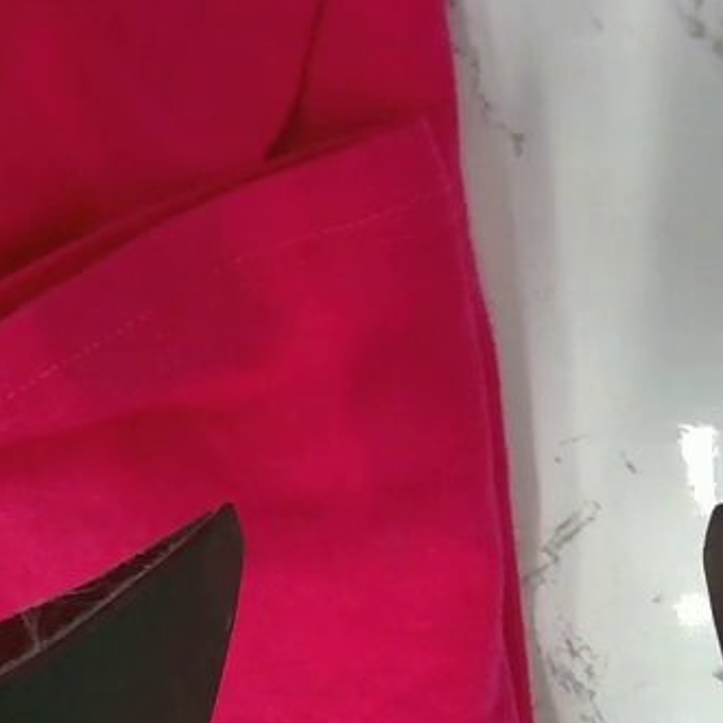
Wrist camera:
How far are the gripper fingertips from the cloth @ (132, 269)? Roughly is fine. approximately 0.09 meters
